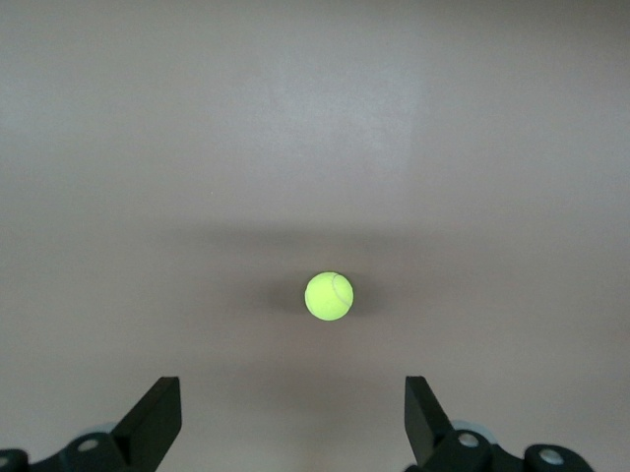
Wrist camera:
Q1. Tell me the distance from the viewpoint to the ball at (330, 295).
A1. ~0.473 metres

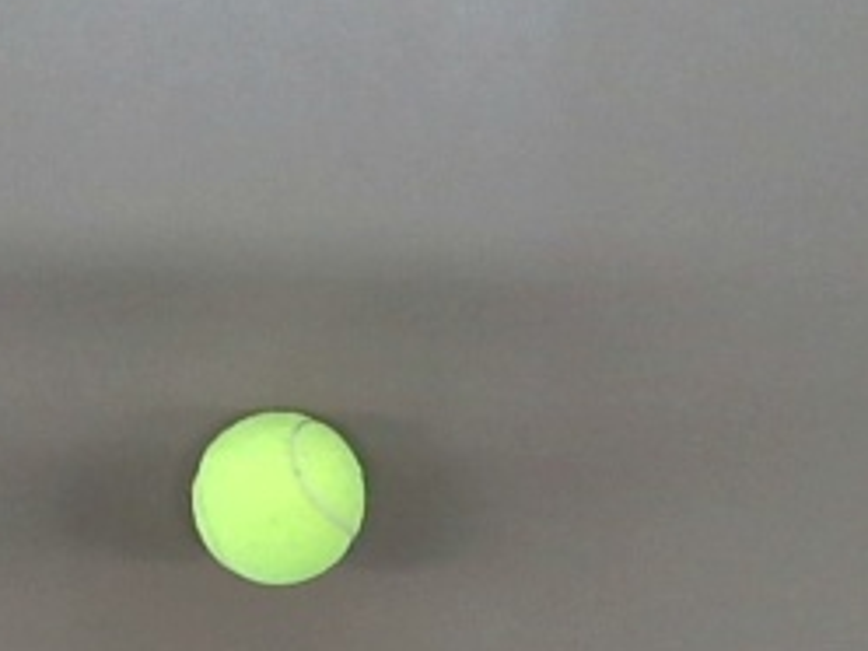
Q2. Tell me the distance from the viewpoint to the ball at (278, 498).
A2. ~0.471 metres

